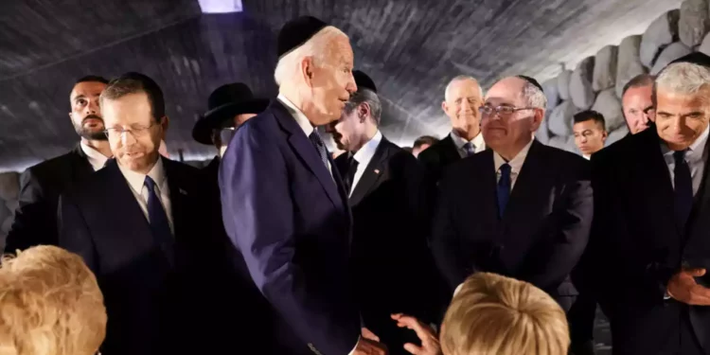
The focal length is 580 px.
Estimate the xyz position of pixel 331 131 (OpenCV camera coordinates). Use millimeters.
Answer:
(-94, -188, 2344)

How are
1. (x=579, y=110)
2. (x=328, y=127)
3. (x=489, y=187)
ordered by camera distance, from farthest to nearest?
1. (x=579, y=110)
2. (x=328, y=127)
3. (x=489, y=187)

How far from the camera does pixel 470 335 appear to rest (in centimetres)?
92

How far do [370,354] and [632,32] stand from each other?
3754 mm

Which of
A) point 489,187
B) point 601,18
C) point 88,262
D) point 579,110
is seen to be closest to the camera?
point 88,262

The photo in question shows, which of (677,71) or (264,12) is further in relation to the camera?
(264,12)

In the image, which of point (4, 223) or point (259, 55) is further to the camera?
point (259, 55)

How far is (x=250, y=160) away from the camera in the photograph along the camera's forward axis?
1.35m

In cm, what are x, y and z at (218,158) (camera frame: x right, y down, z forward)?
(-53, -7, 224)

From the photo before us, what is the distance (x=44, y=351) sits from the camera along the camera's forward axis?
3.13ft

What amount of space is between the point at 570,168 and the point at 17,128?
4887mm

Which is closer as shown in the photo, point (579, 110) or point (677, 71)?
point (677, 71)

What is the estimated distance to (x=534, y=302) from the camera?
3.07 feet

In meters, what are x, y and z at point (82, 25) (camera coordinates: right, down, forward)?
(-2.19, -1.23, 4.66)

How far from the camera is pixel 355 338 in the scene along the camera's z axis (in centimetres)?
135

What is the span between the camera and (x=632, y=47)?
4.06 meters

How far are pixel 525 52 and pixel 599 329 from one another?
7.20 feet

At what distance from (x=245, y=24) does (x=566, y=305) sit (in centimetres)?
477

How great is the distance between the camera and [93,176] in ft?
5.33

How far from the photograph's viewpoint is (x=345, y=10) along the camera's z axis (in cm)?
459

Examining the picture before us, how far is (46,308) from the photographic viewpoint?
0.97 meters

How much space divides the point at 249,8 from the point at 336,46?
14.5ft

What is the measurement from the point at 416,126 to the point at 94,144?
190 inches
